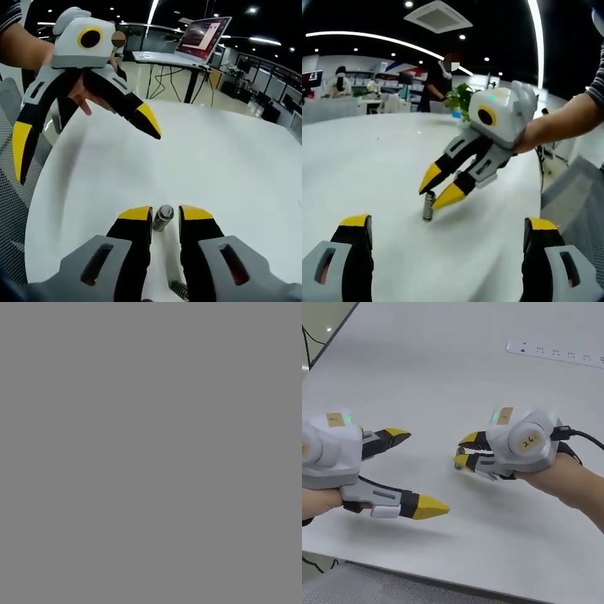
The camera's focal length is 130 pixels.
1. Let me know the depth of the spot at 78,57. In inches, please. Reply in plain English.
I'd estimate 4.3 inches.
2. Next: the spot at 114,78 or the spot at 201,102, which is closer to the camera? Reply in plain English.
The spot at 114,78 is nearer.
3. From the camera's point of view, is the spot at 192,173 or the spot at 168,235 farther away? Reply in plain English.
The spot at 192,173 is farther.
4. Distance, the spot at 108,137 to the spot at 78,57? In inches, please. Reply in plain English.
Roughly 6.7 inches in a straight line.
